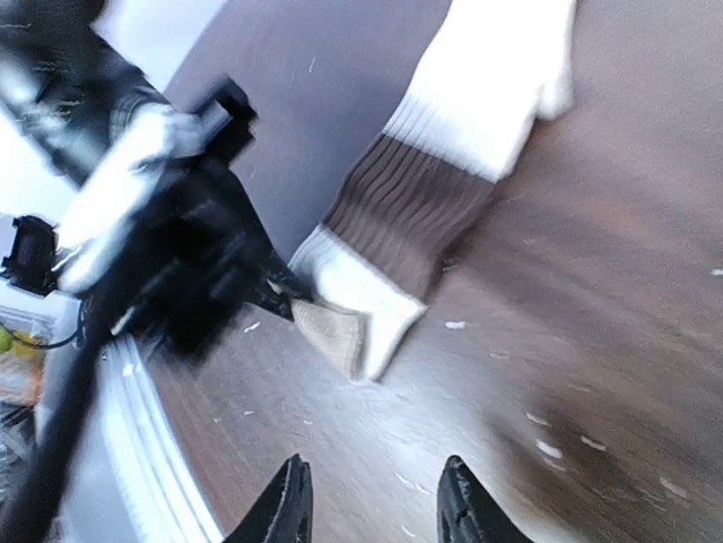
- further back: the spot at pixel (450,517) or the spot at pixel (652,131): the spot at pixel (652,131)
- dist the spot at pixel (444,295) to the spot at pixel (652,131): 0.120 meters
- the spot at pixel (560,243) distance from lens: 0.140 meters
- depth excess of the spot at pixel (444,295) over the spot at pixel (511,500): 0.042 meters
